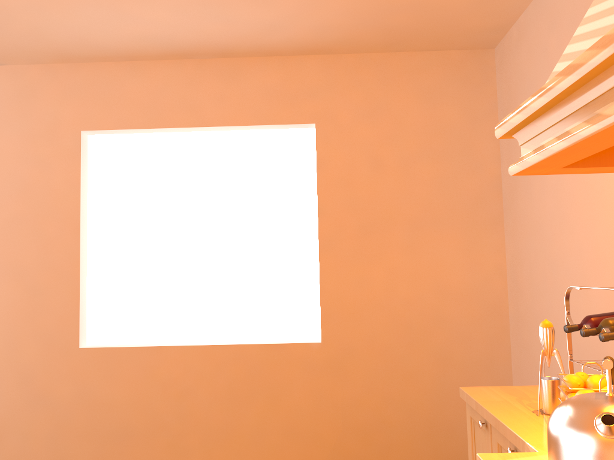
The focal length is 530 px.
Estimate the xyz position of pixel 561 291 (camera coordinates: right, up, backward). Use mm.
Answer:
(1203, -293, -2513)

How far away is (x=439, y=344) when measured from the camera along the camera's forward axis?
3.21 m

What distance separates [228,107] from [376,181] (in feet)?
3.42

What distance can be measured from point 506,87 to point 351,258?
1373mm

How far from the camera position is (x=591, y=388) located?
1412 mm

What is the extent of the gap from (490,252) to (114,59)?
2.64 meters

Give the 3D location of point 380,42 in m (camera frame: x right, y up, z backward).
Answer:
(0.44, 1.13, -3.22)

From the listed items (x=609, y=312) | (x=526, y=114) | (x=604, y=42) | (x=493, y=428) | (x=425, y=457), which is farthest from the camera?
(x=425, y=457)

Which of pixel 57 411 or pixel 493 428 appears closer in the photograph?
pixel 493 428

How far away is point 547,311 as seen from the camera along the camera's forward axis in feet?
8.76

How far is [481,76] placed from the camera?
10.9ft

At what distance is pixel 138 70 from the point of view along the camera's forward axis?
339 cm

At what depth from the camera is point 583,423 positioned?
101 cm

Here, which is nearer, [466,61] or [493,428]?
[493,428]

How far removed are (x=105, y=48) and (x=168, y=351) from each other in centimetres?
187

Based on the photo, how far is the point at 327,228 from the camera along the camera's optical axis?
328 centimetres

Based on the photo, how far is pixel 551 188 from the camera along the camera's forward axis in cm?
259

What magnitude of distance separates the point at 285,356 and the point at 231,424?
1.70 ft

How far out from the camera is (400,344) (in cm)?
322

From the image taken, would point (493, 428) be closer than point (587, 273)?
Yes

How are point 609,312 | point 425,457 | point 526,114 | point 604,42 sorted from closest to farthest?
point 604,42 < point 526,114 < point 609,312 < point 425,457

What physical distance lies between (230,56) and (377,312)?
1.85 metres

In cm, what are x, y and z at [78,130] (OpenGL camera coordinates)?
(-145, 63, -337)
